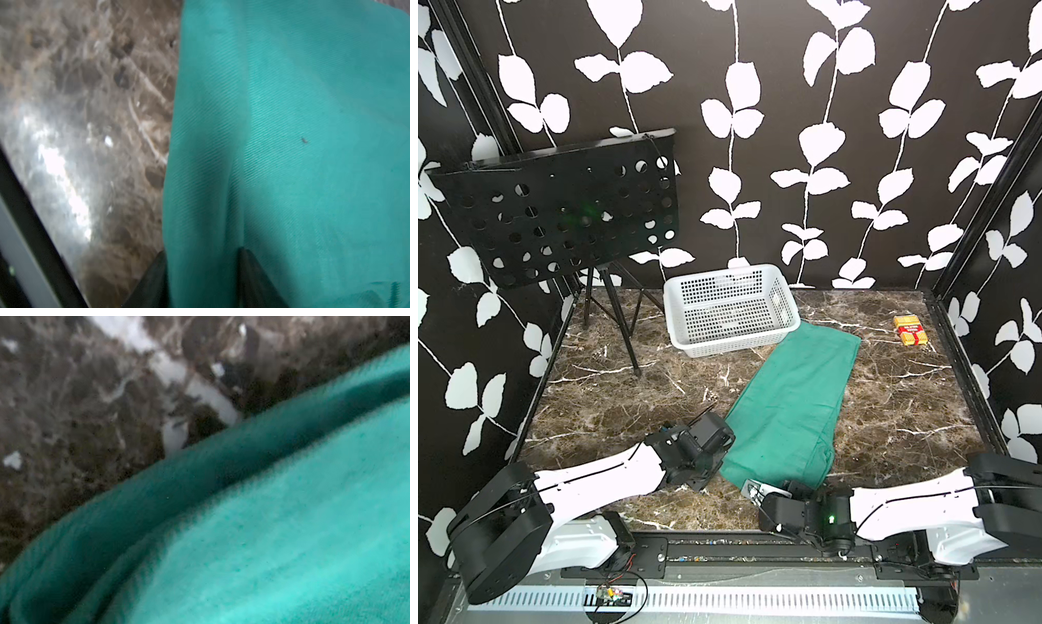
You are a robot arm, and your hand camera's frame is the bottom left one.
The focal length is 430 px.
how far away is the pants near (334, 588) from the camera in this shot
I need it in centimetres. 18.0 cm
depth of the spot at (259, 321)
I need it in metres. 0.131 m
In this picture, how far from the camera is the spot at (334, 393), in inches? 5.8 in
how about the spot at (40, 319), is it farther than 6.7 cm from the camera yep
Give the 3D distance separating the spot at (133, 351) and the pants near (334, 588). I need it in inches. 4.6 in
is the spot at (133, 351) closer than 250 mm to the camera yep
